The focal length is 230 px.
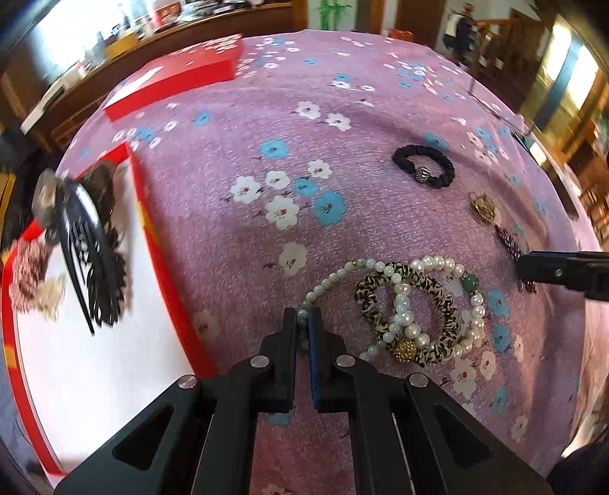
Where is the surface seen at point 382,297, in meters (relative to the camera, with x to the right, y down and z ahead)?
(0.047, 0.025, 0.130)

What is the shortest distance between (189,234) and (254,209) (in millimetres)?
50

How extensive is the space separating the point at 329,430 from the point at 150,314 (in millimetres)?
127

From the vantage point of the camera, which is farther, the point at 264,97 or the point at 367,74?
the point at 367,74

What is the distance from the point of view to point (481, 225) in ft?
0.497

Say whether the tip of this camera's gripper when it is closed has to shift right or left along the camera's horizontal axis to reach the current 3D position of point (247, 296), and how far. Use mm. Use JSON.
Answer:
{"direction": "left", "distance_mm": 32}

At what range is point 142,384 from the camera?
0.104 metres

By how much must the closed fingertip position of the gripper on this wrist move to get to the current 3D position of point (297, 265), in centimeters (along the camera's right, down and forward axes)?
(-0.3, -2.8, 1.0)

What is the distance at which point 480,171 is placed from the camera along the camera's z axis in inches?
6.94

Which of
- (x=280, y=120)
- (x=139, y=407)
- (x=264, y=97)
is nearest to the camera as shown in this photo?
(x=139, y=407)

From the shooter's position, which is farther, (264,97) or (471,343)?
(264,97)

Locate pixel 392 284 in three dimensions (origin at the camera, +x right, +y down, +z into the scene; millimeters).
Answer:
(53, 17, 131)

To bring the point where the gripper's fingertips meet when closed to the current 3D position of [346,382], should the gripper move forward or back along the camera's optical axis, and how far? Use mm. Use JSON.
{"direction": "back", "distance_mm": 62}

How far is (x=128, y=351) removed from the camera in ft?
0.365

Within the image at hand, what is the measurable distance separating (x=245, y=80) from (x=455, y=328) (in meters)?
0.364

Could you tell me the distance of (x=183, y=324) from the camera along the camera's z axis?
111 millimetres

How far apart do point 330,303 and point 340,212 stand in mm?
63

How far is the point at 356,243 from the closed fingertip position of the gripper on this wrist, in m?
0.056

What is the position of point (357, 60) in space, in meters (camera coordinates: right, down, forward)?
(0.094, -0.334, 0.291)

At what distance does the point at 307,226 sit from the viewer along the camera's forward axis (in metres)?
0.152

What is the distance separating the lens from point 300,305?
0.429 ft

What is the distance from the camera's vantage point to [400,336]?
0.118m

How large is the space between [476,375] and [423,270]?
8.3cm

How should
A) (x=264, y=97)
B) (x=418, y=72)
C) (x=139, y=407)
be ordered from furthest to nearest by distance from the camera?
(x=418, y=72) > (x=264, y=97) > (x=139, y=407)

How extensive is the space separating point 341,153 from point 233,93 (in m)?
0.176

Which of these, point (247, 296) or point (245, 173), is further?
point (245, 173)

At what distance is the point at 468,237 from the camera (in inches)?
5.79
